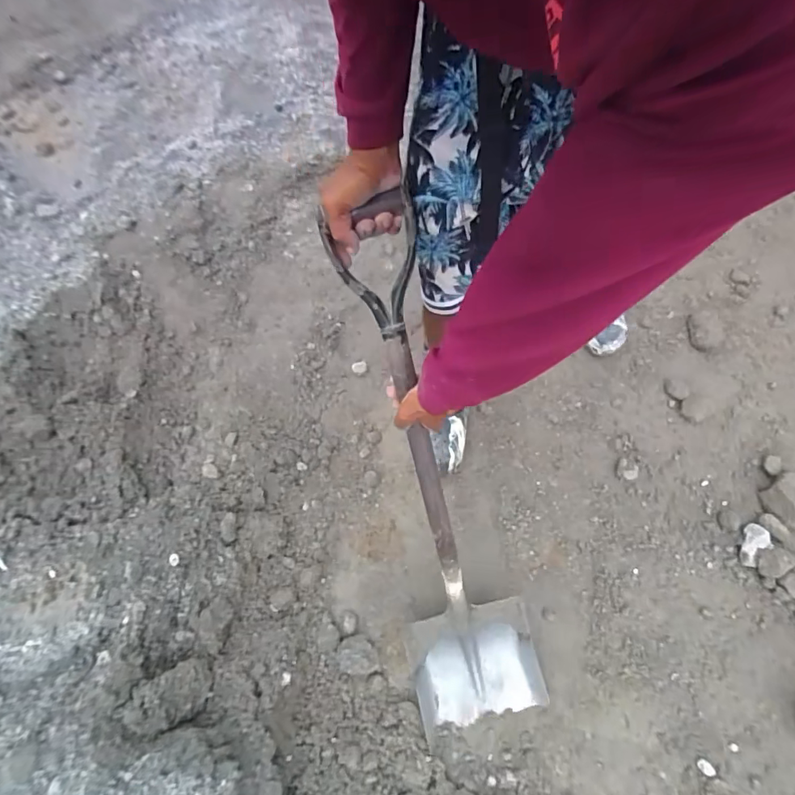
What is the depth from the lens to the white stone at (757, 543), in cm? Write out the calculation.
Edges: (753, 522), (753, 568)
True size parallel to the image plane ≈ 9.2 cm
Size in the image = 568 - 522 = 46 px
Focal length ≈ 450 px
Distance from the camera = focal length · true size / size in the image = 450 · 9.2 / 46 = 90.0 cm
